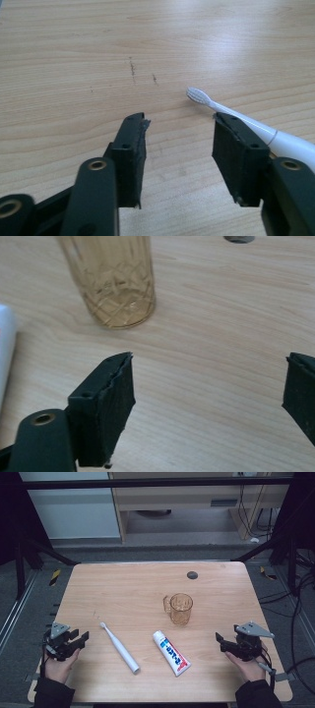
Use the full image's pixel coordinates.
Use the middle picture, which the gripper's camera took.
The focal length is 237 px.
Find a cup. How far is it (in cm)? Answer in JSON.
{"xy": [108, 271], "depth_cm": 19.7}
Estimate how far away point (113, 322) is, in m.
0.233
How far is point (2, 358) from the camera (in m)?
0.189
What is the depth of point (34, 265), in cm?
32.5
